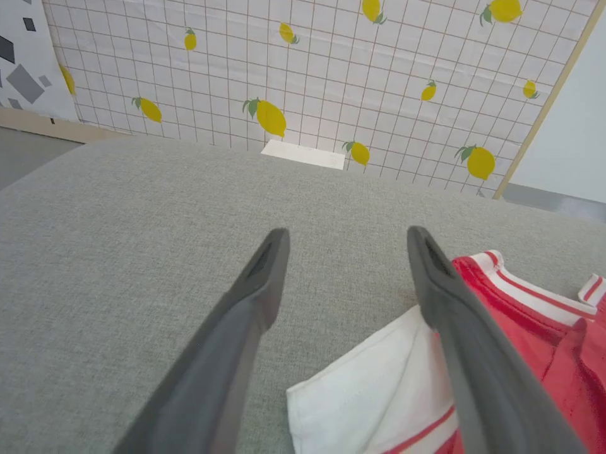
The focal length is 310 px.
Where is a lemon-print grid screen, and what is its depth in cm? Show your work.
Location: (312, 82)
Edges: (74, 98), (555, 98)
Size in the image = 555 − 74 = 481 px
Real size ≈ 128.7 cm
Distance = focal length × real size ÷ size in the image = 310 × 128.7 ÷ 481 = 82.9 cm
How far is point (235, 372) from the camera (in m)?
0.07
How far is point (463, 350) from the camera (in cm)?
6.3
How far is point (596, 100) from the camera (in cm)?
90.7
